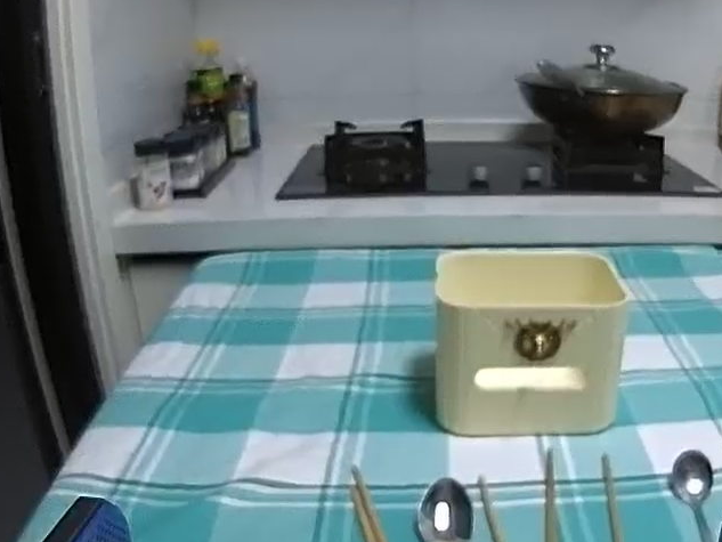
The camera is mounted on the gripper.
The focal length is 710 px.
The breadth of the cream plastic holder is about 6.0 inches.
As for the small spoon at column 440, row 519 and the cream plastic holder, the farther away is the cream plastic holder.
